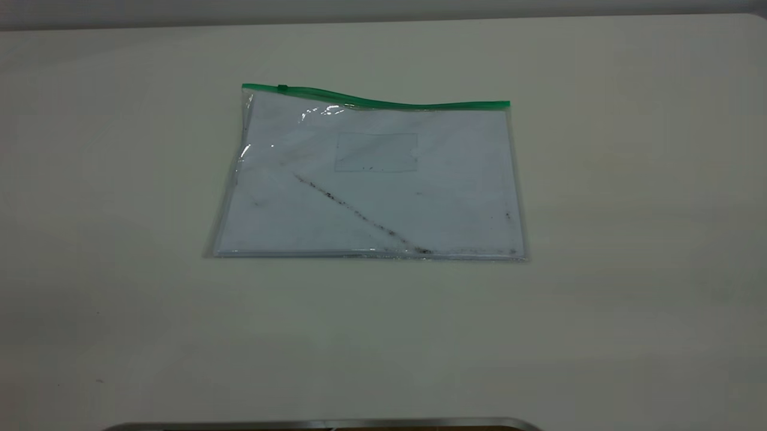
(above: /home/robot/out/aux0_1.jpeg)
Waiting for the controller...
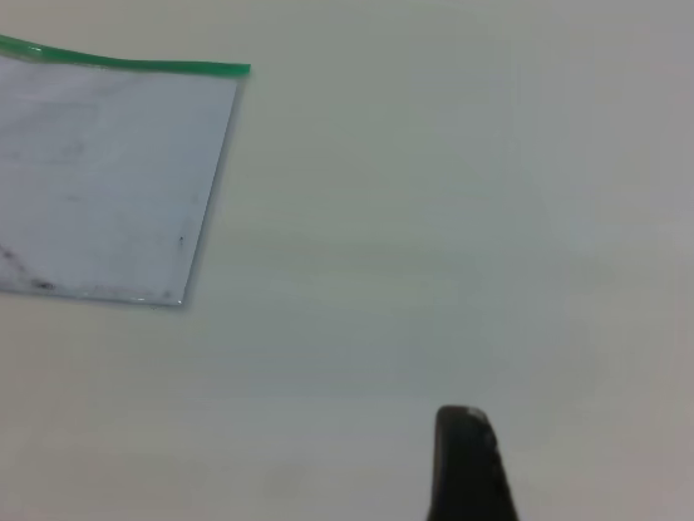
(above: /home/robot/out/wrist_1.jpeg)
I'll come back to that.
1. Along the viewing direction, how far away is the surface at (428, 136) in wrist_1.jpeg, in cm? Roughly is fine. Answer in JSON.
{"result_cm": 61}
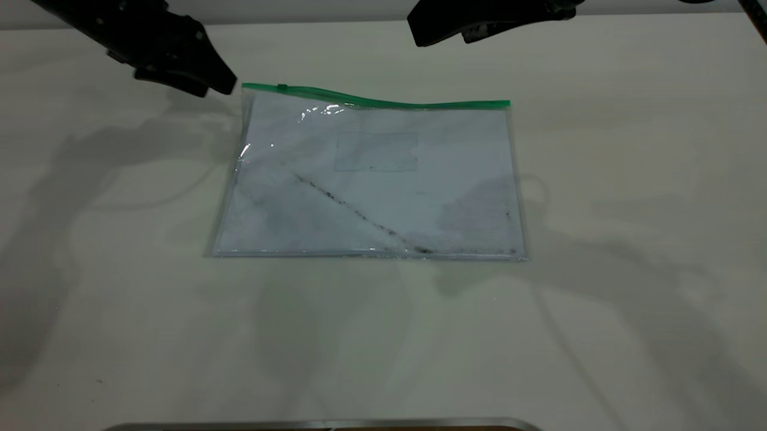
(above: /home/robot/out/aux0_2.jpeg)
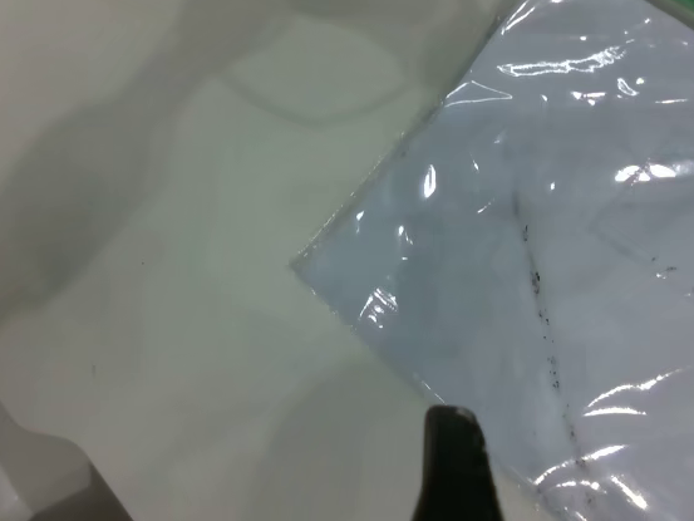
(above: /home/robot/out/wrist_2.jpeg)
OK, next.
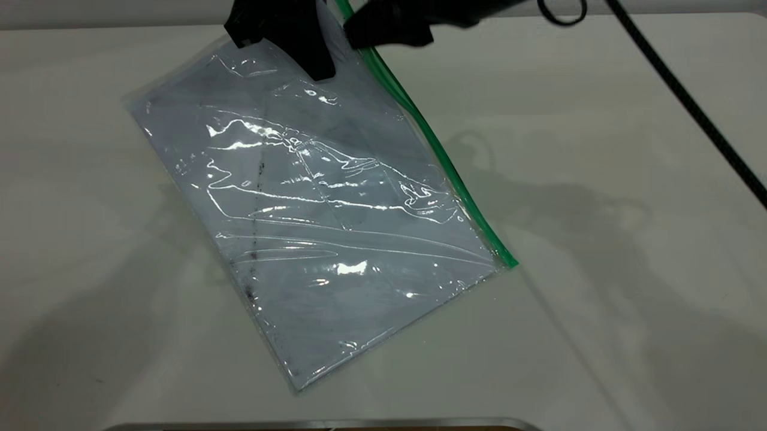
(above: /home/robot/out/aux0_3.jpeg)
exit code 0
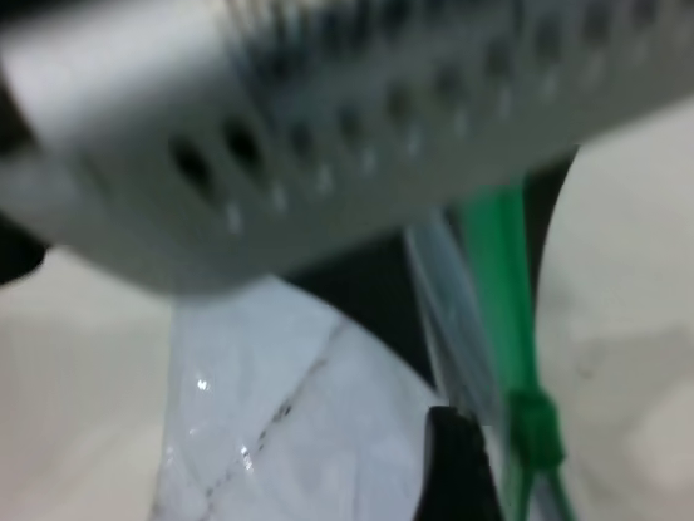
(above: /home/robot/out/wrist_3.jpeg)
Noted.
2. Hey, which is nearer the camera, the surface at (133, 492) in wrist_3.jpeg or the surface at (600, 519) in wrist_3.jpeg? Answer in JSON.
{"result": "surface at (600, 519) in wrist_3.jpeg"}
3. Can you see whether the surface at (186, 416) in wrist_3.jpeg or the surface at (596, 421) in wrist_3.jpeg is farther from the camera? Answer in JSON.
{"result": "surface at (186, 416) in wrist_3.jpeg"}
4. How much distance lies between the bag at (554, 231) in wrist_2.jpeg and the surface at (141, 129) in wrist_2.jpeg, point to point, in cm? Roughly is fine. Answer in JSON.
{"result_cm": 27}
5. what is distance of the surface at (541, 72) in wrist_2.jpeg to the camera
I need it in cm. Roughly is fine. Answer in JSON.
{"result_cm": 39}
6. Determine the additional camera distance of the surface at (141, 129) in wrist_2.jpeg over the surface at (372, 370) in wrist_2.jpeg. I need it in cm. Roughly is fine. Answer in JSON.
{"result_cm": 10}
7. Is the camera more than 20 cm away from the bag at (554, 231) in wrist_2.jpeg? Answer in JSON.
{"result": true}
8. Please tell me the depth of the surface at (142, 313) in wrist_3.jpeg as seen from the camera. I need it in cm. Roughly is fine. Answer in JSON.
{"result_cm": 39}
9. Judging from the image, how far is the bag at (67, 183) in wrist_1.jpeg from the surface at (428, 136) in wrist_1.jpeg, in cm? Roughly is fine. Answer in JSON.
{"result_cm": 28}
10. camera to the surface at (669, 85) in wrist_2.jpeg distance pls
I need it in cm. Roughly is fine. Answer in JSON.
{"result_cm": 37}
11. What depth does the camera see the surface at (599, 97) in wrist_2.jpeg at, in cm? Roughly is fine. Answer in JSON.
{"result_cm": 38}
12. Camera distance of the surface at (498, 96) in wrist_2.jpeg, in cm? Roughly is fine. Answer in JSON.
{"result_cm": 39}
